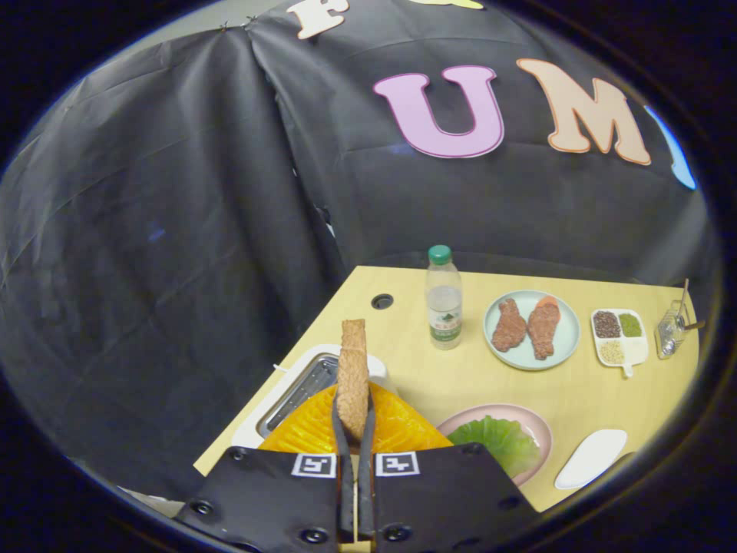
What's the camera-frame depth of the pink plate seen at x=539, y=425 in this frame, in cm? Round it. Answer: 24 cm
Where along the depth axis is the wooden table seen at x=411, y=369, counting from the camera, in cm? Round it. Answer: 43 cm
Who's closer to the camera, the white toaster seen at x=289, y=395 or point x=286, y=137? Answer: the white toaster seen at x=289, y=395
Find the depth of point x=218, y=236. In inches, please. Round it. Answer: 21 in
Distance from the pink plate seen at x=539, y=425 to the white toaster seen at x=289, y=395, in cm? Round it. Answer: 36 cm
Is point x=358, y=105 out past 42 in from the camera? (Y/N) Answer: N
